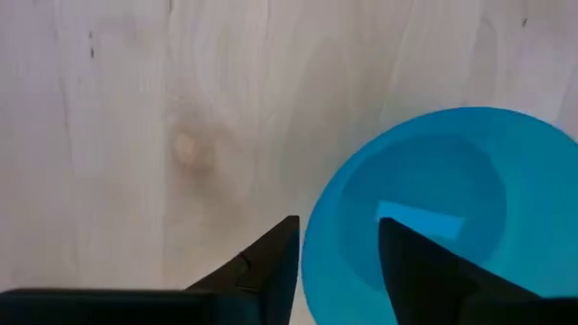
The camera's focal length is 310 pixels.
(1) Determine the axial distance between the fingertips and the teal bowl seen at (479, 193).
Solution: 5.0 cm
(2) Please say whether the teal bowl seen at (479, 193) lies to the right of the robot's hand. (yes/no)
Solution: yes
